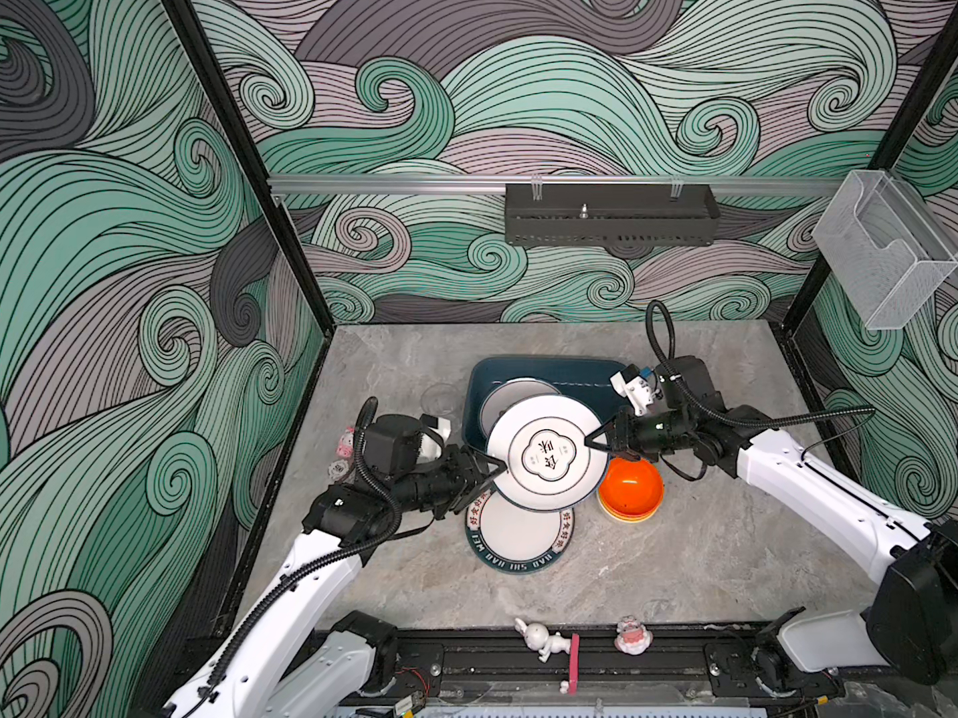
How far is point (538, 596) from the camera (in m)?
0.826
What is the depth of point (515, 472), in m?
0.782
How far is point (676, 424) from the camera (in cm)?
67.5
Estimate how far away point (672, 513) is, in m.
0.924
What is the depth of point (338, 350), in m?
1.200
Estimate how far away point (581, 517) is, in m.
0.918
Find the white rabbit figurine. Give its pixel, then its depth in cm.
(537, 636), 75.2 cm
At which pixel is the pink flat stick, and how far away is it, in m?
(575, 639), 0.742 m
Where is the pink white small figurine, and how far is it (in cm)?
(633, 637), 74.7 cm
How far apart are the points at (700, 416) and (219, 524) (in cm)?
83.6
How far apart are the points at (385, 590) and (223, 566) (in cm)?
30.3
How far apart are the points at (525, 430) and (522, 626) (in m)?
0.305
